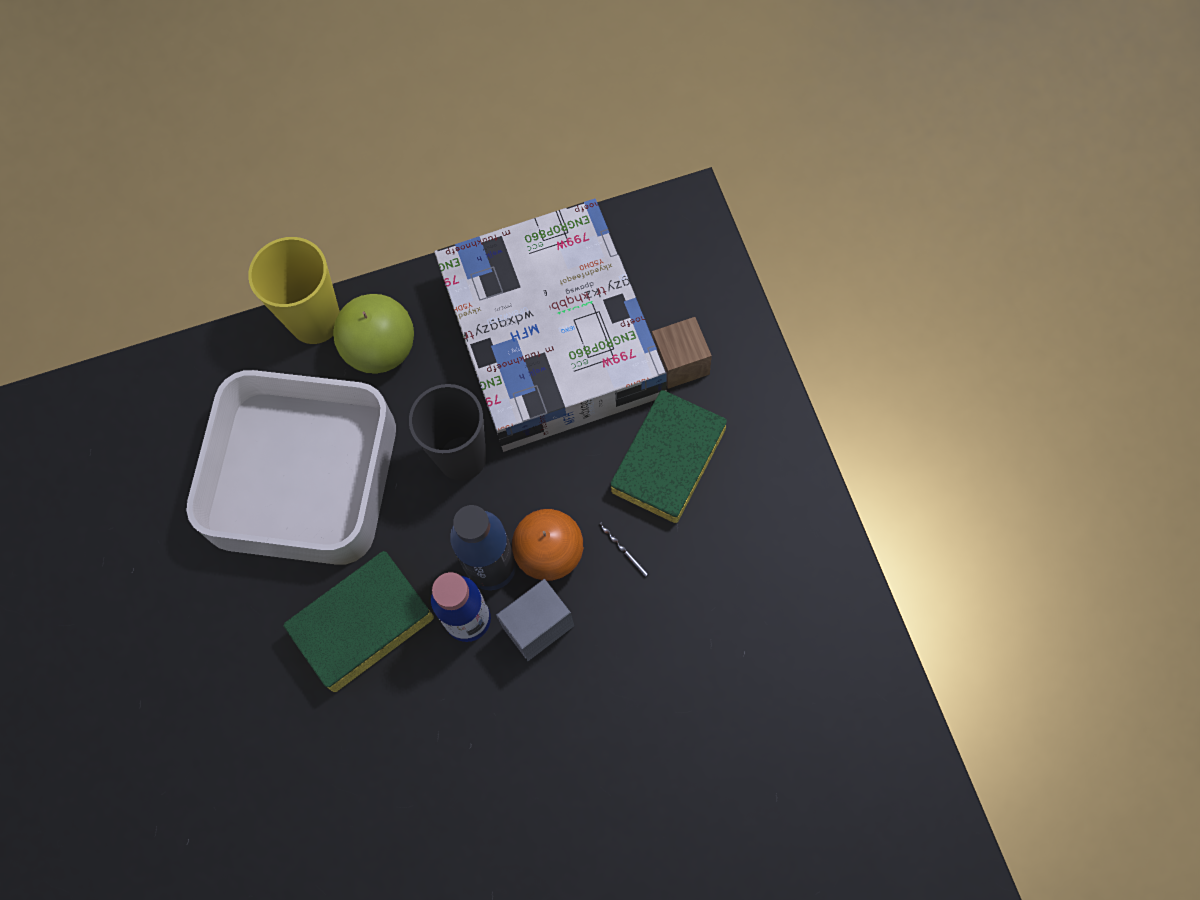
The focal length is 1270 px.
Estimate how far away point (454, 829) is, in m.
1.127
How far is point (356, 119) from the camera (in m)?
2.184
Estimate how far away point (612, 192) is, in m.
2.112
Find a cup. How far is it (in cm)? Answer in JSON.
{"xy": [450, 428], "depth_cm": 123.2}
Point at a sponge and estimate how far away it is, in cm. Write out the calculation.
Location: (358, 622)
Edges: (306, 659), (409, 583)
Size in the image = √((409 − 306)² + (659 − 583)²) = 128 px
Physical size ≈ 11.4 cm
Depth = focal length × physical size / size in the image = 1270 × 11.4 / 128 = 113.1 cm
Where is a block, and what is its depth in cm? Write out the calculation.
Location: (536, 619)
Edges: (511, 638), (561, 601)
Size in the image = √((561 − 511)² + (638 − 601)²) = 62 px
Physical size ≈ 5.6 cm
Depth = focal length × physical size / size in the image = 1270 × 5.6 / 62 = 114.7 cm
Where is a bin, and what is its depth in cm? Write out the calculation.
Location: (293, 467)
Edges: (200, 454), (386, 478)
Size in the image = √((386 − 200)² + (478 − 454)²) = 188 px
Physical size ≈ 17.8 cm
Depth = focal length × physical size / size in the image = 1270 × 17.8 / 188 = 120.2 cm
